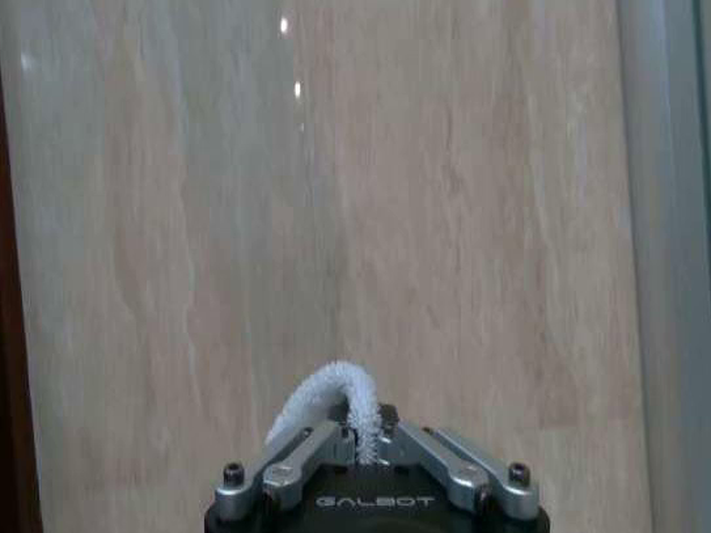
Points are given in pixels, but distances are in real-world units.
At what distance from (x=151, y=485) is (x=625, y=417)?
0.381m

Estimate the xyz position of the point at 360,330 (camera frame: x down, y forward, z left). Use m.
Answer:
(0.038, 0.338, -0.004)

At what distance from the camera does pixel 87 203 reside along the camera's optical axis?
331 millimetres

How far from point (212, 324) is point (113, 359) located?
3.30 inches

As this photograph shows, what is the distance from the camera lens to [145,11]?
1.088 feet

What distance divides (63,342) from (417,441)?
31.0 centimetres

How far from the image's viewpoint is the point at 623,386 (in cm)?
33.9

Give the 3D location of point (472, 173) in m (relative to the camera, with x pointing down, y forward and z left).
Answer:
(-0.055, 0.340, -0.092)

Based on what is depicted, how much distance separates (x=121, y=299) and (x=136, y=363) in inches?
1.60

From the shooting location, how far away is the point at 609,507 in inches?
13.35

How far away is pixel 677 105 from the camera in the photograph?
0.312m

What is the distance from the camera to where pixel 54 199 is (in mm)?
329

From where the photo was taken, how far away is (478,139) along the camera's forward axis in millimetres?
340

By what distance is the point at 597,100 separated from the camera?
0.339 meters

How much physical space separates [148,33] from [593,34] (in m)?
0.351

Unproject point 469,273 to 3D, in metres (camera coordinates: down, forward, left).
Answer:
(0.004, 0.341, -0.091)

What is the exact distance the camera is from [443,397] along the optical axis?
0.340 metres

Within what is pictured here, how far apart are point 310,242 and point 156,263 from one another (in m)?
0.125
